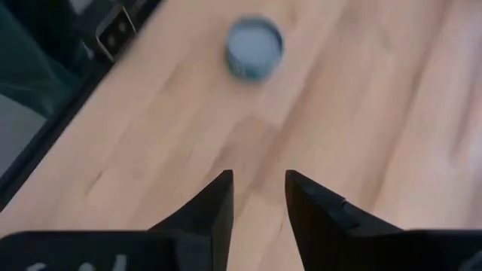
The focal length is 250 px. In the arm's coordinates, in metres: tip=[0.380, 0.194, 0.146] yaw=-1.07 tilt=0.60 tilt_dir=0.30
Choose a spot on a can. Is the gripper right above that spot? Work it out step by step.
Can: pixel (254, 46)
Where the gripper would land: (229, 186)
Error right in the picture ≈ 0.023 m
Error up in the picture ≈ 0.152 m
Picture right, in the arm's axes = (cos(yaw), sin(yaw)) = (cos(-1.07), sin(-1.07)) = (0.480, -0.877)
Picture up, in the arm's axes = (-sin(yaw), cos(yaw)) = (0.877, 0.480)
Move = error right · picture right + error up · picture up = 0.023 · (0.480, -0.877) + 0.152 · (0.877, 0.480) = (0.144, 0.053) m
Goal = tip + move = (0.380, 0.194) + (0.144, 0.053) = (0.524, 0.247) m
Distance to move = √(0.144² + 0.053²) = 0.153 m
Lined up (within 0.02 m)? 0.153 ≥ 0.02, so no
